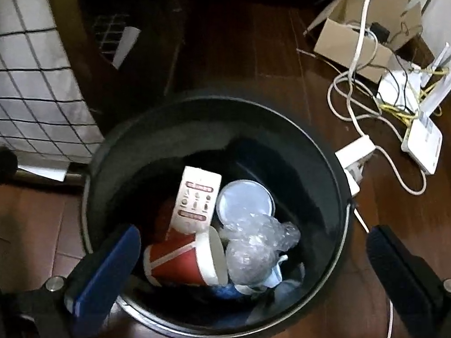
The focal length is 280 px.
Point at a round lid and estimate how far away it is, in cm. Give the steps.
Location: (245, 200)
Opposite edges: (216, 207), (270, 194)
Size in the image = √((270 - 216)² + (207 - 194)²) = 56 px
Physical size ≈ 7.0 cm
Depth = focal length × physical size / size in the image = 280 × 7.0 / 56 = 35.0 cm
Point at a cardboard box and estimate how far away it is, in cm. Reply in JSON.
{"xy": [336, 41], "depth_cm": 65.4}
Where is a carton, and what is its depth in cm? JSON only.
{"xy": [198, 200], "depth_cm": 34.5}
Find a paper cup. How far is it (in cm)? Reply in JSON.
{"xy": [187, 261], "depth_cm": 25.7}
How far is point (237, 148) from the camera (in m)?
0.356
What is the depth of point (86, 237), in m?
0.184
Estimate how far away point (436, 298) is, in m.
0.059
